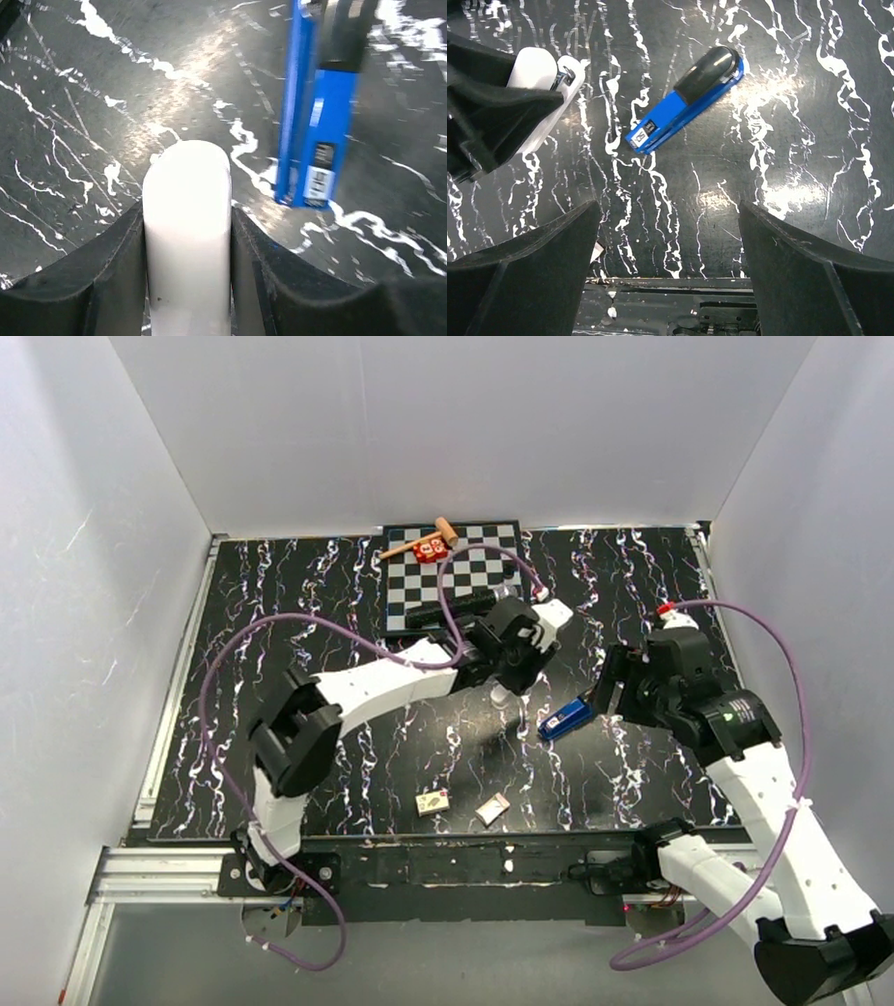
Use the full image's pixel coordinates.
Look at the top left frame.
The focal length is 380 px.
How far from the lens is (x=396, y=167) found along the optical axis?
268 millimetres

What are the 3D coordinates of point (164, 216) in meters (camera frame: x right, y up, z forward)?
(-0.018, -0.015, 0.115)

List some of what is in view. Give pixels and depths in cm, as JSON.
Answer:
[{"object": "white tube-shaped marker", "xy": [187, 251], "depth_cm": 11.7}]

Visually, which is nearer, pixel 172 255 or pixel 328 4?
pixel 172 255

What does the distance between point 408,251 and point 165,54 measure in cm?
21.4

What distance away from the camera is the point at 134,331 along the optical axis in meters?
0.111

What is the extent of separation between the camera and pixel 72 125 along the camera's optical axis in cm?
24.3

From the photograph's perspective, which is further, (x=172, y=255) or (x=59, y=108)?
(x=59, y=108)

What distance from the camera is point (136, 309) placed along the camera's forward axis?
112mm

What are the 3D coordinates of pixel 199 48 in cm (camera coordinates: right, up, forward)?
(-1.6, 7.9, 24.9)

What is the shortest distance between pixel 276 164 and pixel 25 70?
178mm

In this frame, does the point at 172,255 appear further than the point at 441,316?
Yes

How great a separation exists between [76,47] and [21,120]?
60 mm

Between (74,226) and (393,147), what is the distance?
0.733ft

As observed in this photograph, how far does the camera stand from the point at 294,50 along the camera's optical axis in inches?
9.74

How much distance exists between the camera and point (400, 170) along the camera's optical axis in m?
0.268

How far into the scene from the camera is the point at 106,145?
24.6cm

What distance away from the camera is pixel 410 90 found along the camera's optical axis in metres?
0.265
